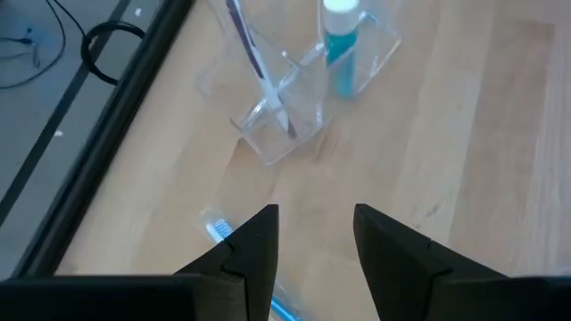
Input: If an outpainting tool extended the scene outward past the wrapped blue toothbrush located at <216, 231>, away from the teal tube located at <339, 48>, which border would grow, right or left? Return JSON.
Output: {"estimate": "left"}
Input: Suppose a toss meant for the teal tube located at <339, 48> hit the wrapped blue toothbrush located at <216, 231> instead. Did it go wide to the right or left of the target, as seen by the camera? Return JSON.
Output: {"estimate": "left"}
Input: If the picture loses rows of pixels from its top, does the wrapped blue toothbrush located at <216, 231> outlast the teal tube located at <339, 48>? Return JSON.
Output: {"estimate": "yes"}
